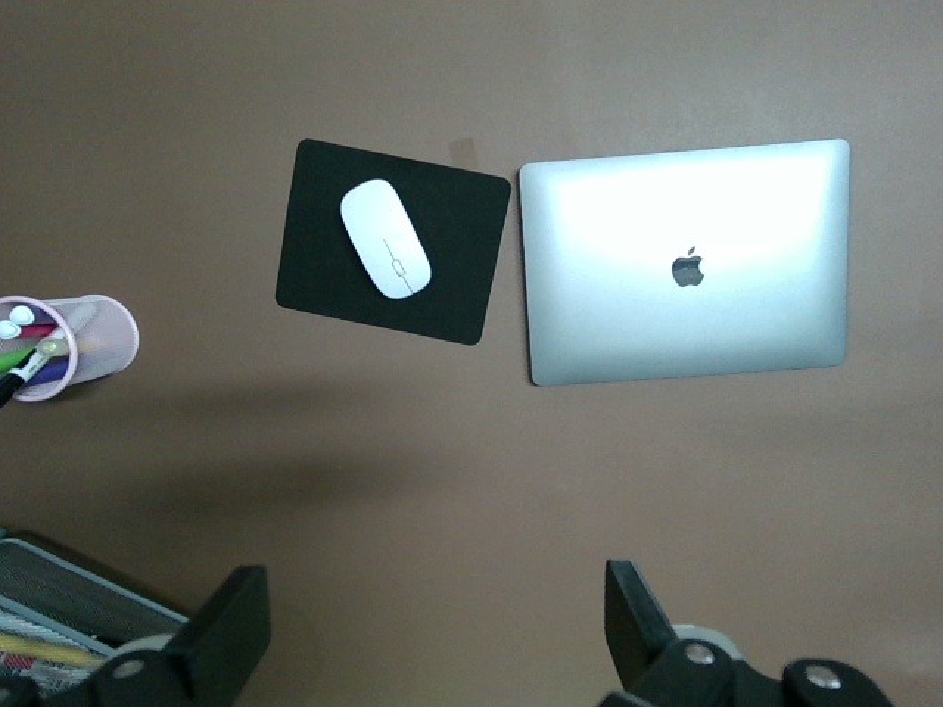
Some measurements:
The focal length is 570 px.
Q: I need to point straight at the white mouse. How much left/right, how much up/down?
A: Move 7.8 cm to the left and 14.7 cm up.
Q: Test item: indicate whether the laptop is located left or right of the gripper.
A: right
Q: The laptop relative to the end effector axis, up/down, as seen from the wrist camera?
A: Should be 11.9 cm up.
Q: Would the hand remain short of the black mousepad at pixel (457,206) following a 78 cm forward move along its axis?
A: No.
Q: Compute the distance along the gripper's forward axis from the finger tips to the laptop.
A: The laptop is 38.4 cm ahead.
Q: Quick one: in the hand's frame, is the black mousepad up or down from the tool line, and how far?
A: Roughly 17.3 cm up.
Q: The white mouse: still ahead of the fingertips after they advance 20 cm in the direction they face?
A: Yes.
